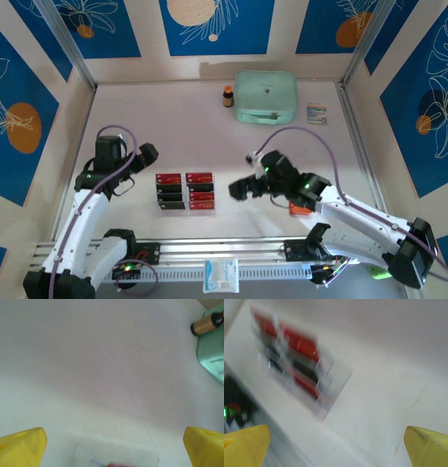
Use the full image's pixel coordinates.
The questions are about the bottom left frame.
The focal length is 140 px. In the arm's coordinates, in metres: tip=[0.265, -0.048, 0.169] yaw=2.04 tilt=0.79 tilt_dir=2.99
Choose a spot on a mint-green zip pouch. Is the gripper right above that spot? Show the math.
Mint-green zip pouch: at (213, 358)
Spot straight below the gripper: (67, 417)
Error right in the image ≈ 0.394 m
Error up in the image ≈ 0.151 m
Image right, in the arm's axes = (cos(yaw), sin(yaw)) = (cos(2.04), sin(2.04)) = (-0.452, 0.892)
Image up, in the arm's axes = (-sin(yaw), cos(yaw)) = (-0.892, -0.452)
Move = error right × image right + error up × image up = 0.394 × (-0.452, 0.892) + 0.151 × (-0.892, -0.452) = (-0.313, 0.283) m
Target = tip + move = (0.265, -0.048) + (-0.313, 0.283) = (-0.048, 0.235) m
Distance to move = √((-0.313)² + 0.283²) = 0.422 m
Lined up (within 0.02 m)? 0.422 ≥ 0.02, so no
